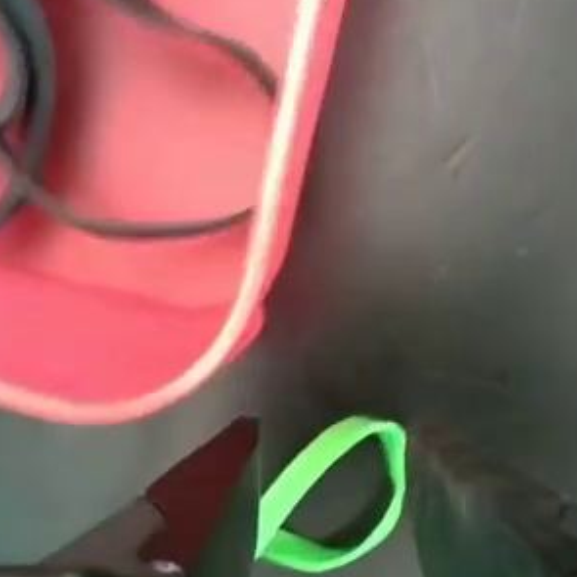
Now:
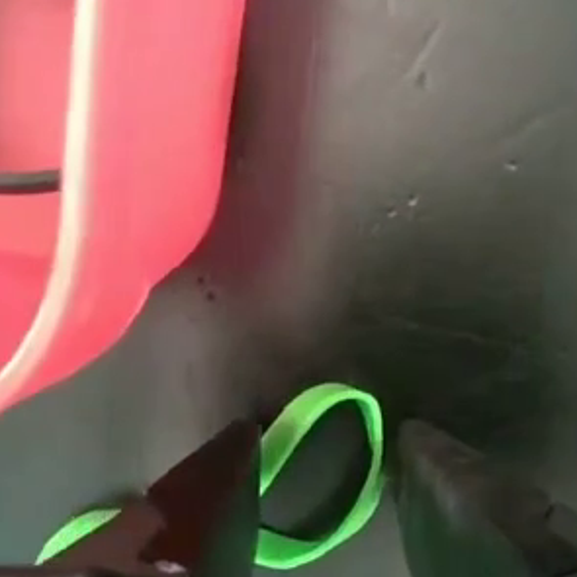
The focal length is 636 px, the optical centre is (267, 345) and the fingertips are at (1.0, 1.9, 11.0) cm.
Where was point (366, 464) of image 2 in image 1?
[390, 491]
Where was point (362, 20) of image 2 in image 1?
[407, 130]
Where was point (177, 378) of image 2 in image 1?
[229, 404]
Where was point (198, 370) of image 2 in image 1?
[248, 399]
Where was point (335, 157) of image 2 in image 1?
[381, 231]
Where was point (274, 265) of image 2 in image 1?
[322, 315]
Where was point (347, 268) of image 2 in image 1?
[384, 321]
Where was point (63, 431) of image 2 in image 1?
[137, 439]
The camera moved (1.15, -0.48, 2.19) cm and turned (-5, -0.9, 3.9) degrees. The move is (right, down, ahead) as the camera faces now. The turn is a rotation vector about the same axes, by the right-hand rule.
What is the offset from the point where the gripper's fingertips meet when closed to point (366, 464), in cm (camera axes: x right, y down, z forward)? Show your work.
Match in image 1: (390, 491)
Lens distortion: small
Corrected for the turn = (390, 491) rotated by (5, 0.9, -3.9) degrees = (406, 425)
Shift in x = 406 - 366 = 40 px
Pixels from centre = 406 - 267 = 139 px
Depth = (focal length * move right - pixels from centre * move ahead) / shift = (636 * 1.15 - 139 * 2.19) / 40 = (731.4 - 304.41) / 40 = 426.99 / 40 = 10.7 cm
Right of the camera = (x - centre x) * depth / focal length = (366 - 267) * 10.7 / 636 = 1.7 cm
Down from the camera = (y - centre y) * depth / focal length = (464 - 345) * 10.7 / 636 = 2.0 cm
Offset = (right, down, depth) - fingertips = (1.7, 2.0, 10.7) - (1.0, 1.9, 11.0) = (0.7, 0.1, -0.3) cm
Between the fingers? yes
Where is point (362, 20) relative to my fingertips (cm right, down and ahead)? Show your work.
Match in image 1: (407, 130)
Lens distortion: small
Corrected for the turn = (407, 130) rotated by (5, 0.9, -3.9) degrees = (405, 55)
Shift in x = 405 - 362 = 43 px
Pixels from centre = 405 - 267 = 138 px
Depth = (focal length * move right - pixels from centre * move ahead) / shift = (636 * 1.15 - 138 * 2.19) / 43 = (731.4 - 302.22) / 43 = 429.18 / 43 = 10.0 cm
Right of the camera = (x - centre x) * depth / focal length = (362 - 267) * 10.0 / 636 = 1.5 cm
Down from the camera = (y - centre y) * depth / focal length = (20 - 345) * 10.0 / 636 = -5.1 cm
Offset = (right, down, depth) - fingertips = (1.5, -5.1, 10.0) - (1.0, 1.9, 11.0) = (0.5, -7.0, -1.0) cm
Between the fingers? no
